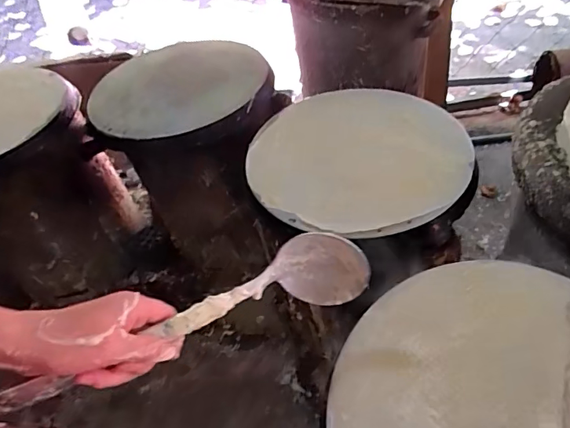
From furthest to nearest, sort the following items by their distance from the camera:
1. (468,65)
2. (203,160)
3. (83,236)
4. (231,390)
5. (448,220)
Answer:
(468,65), (231,390), (83,236), (203,160), (448,220)

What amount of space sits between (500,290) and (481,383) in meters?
0.123

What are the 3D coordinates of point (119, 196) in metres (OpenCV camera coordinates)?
(-0.436, -0.048, 1.302)

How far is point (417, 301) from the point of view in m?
0.586

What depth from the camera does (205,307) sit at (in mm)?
437

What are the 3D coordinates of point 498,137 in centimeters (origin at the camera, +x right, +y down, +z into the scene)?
(95.8, -34.2, 195.5)

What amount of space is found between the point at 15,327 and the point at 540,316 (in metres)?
0.521

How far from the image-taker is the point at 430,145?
79.0 cm

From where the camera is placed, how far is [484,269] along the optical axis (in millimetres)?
589

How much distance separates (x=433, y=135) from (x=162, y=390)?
108.6cm

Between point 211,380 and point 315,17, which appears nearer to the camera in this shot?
point 315,17

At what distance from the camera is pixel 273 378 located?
4.537ft

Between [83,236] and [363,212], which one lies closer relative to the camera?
[363,212]

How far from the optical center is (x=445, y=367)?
1.700ft

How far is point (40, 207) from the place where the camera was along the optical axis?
113.5 centimetres

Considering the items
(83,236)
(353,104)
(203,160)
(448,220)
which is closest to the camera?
(448,220)

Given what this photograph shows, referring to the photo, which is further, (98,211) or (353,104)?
(98,211)

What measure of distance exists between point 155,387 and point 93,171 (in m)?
0.654

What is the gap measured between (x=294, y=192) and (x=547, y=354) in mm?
441

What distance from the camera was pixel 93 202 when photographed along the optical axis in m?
1.206

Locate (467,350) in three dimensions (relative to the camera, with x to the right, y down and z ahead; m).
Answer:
(0.214, 0.160, 0.520)

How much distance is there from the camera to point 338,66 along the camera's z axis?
118.9cm

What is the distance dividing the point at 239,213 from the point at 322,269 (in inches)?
25.46
